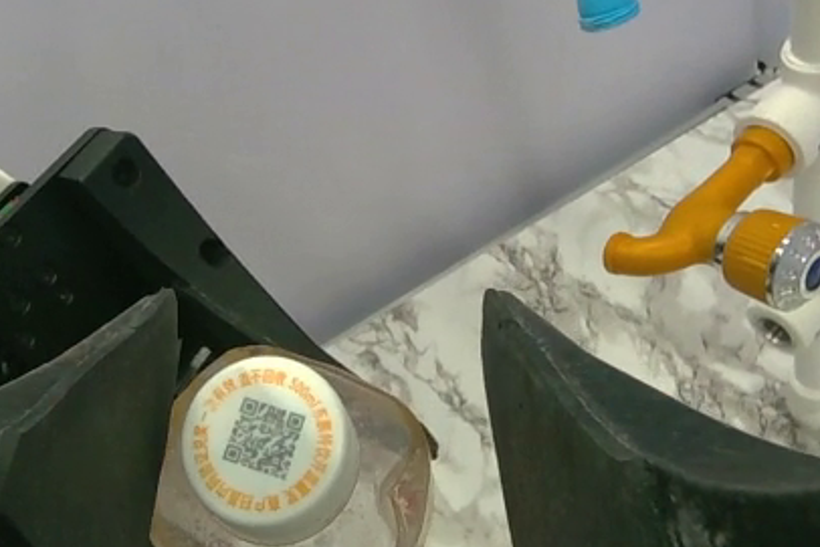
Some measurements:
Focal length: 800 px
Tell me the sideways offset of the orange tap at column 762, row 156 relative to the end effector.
right 7.7 inches
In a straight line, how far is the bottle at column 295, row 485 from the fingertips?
1.3 inches
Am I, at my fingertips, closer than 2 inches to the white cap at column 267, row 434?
yes
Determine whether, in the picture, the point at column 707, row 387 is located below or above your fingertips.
below
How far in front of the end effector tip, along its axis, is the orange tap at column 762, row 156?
6.8 inches
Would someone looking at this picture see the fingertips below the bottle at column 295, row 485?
no
